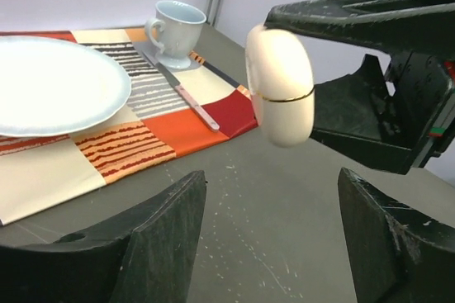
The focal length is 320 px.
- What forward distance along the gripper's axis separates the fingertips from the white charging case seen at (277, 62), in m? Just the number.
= 0.013
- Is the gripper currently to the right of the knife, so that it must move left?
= yes
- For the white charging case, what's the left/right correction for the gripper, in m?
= 0.002 right
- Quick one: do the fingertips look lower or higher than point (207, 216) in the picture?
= higher
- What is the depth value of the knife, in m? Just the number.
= 0.548
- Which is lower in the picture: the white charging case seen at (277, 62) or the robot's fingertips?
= the robot's fingertips
